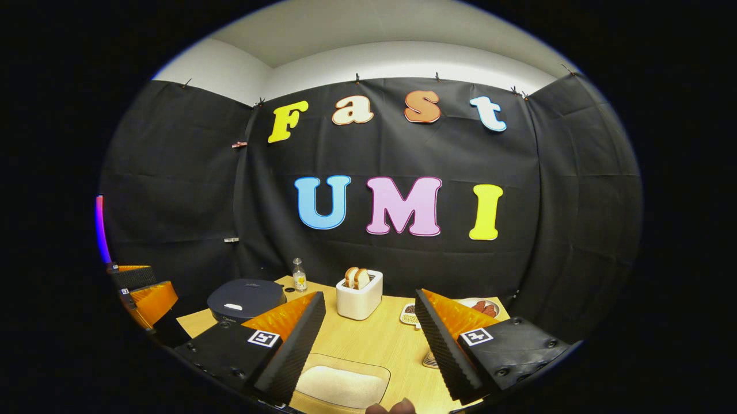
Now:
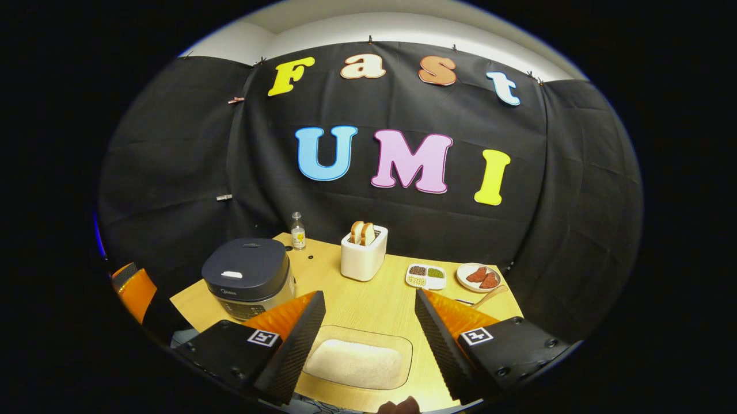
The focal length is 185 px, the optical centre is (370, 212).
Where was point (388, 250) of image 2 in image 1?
[385, 292]
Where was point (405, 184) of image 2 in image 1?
[399, 229]
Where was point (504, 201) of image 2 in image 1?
[501, 234]
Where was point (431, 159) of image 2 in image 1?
[422, 203]
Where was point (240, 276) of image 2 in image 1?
[241, 308]
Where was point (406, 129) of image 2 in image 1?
[396, 174]
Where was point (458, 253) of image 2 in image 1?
[456, 290]
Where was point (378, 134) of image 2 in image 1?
[370, 182]
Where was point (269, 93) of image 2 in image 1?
[269, 140]
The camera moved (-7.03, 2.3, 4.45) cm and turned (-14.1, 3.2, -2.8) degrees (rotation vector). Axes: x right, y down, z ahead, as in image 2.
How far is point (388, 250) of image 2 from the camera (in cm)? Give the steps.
Same point in image 1: (385, 292)
Lens distortion: too large to triangulate
Depth ≈ 91.6 cm
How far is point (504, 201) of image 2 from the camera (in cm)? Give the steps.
Same point in image 1: (501, 234)
Lens distortion: too large to triangulate
Depth ≈ 76.6 cm
